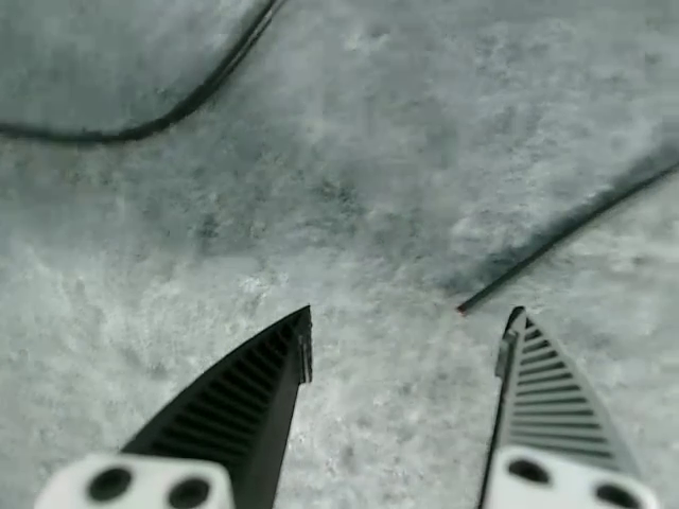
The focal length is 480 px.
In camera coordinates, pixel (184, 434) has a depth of 8.5cm.
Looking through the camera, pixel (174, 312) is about 14.5cm away.
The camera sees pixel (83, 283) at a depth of 14.4cm.
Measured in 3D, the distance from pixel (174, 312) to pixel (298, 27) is 8.8cm.
